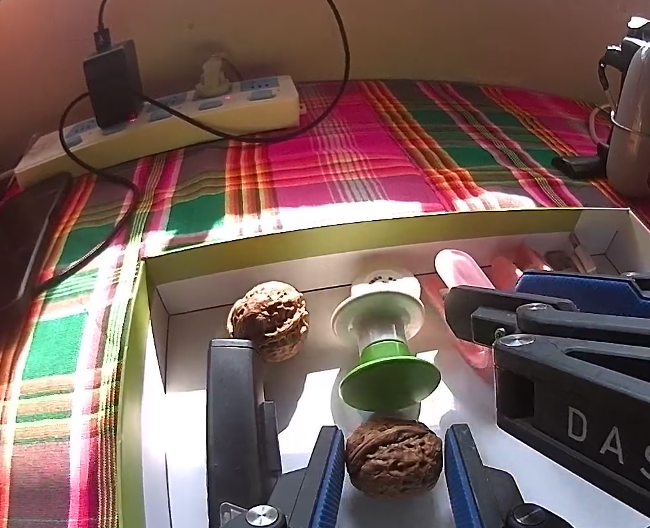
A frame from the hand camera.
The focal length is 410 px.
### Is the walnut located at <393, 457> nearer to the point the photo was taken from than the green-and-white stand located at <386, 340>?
yes

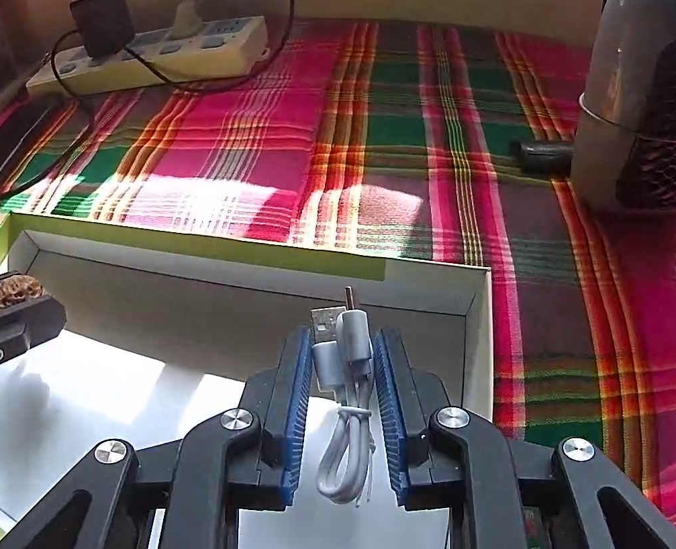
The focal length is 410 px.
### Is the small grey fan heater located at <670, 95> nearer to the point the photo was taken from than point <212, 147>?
yes

